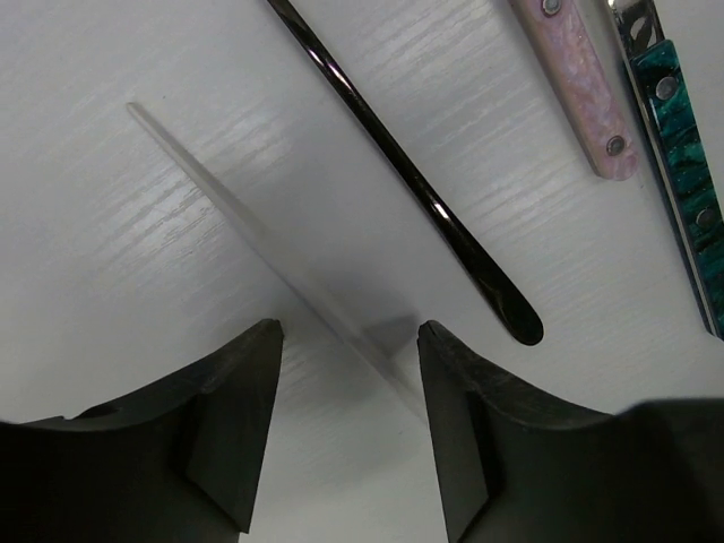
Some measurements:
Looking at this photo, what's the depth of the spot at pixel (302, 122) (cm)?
12.9 cm
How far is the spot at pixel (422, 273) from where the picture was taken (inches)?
5.9 in
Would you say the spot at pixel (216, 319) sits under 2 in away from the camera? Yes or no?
no
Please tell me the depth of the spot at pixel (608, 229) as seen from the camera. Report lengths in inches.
5.9 in
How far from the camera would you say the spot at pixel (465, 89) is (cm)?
13.0 cm
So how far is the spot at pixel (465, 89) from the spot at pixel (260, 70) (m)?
0.059 m
